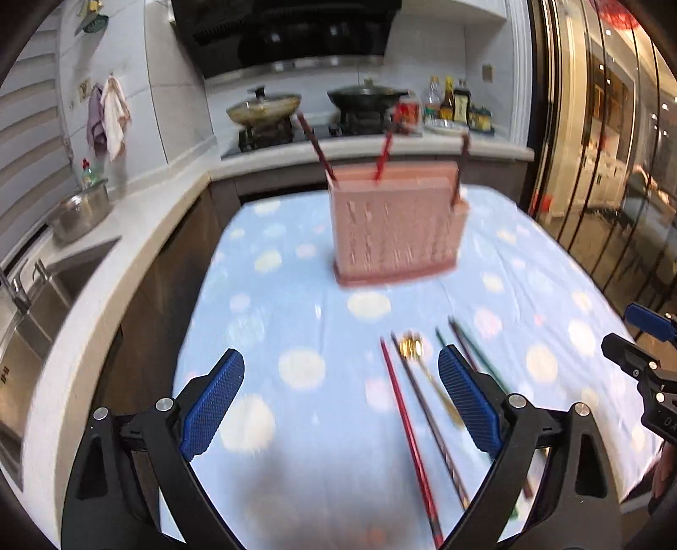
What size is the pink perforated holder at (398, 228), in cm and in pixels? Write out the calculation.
Actual size ≈ 16.2 cm
Edges: (396, 161), (405, 280)
Size in the image = √((405 - 396)² + (280 - 161)²) = 119 px
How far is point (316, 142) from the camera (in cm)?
27.2
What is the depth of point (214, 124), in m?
1.094
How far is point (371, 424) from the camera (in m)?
0.214
